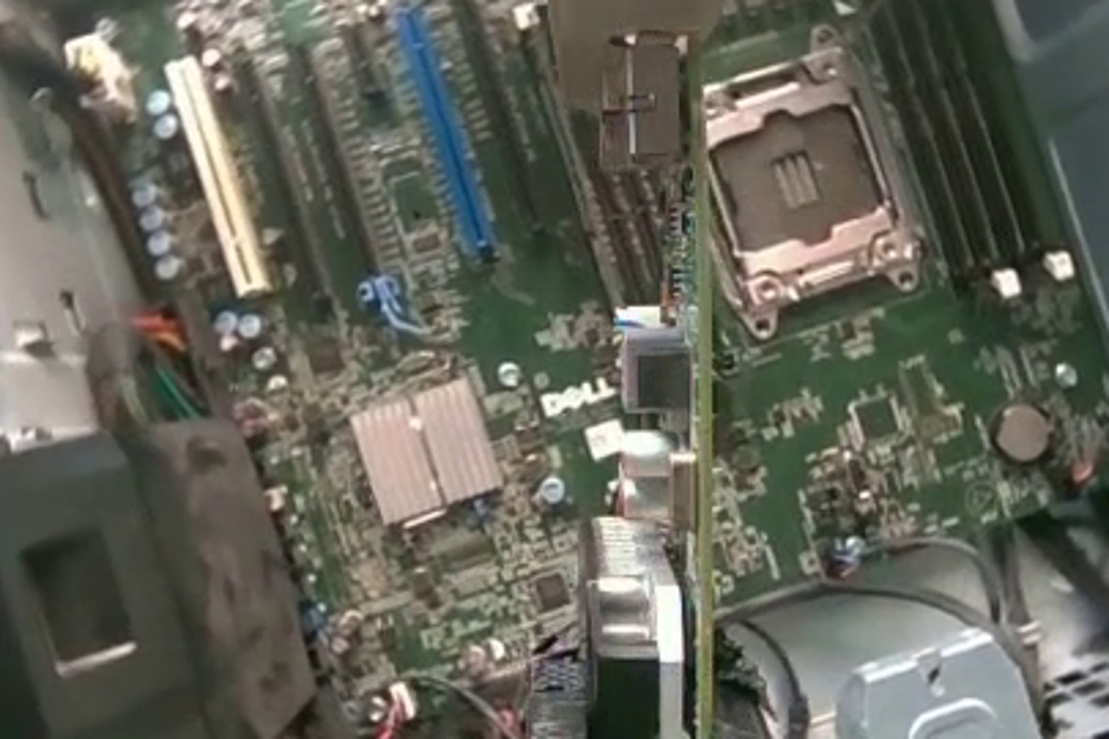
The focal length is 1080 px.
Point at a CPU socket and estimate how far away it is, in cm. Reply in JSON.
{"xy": [806, 179], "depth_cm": 39.4}
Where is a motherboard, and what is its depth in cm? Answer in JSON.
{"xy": [412, 253], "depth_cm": 39.1}
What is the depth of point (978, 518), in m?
0.396
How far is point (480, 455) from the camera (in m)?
0.384
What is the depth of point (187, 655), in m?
0.274
